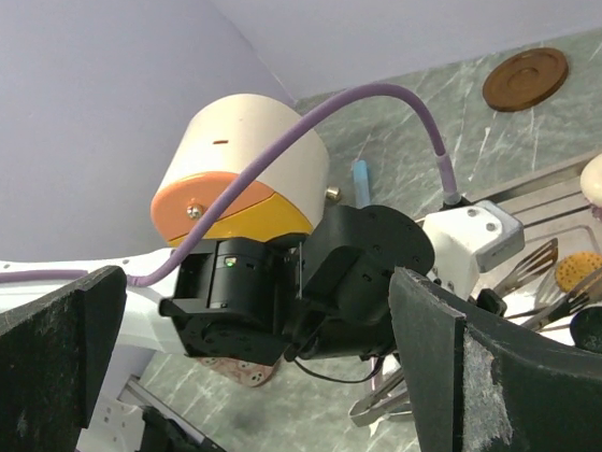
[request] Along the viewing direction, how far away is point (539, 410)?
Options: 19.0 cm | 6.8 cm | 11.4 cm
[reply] 6.8 cm
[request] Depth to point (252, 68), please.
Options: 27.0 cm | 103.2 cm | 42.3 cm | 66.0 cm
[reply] 103.2 cm
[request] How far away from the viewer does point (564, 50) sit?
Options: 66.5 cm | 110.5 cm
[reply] 66.5 cm
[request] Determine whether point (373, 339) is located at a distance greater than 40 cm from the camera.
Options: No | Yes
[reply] No
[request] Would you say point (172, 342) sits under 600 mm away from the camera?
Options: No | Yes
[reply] Yes
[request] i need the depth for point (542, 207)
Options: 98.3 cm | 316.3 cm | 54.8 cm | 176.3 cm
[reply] 54.8 cm
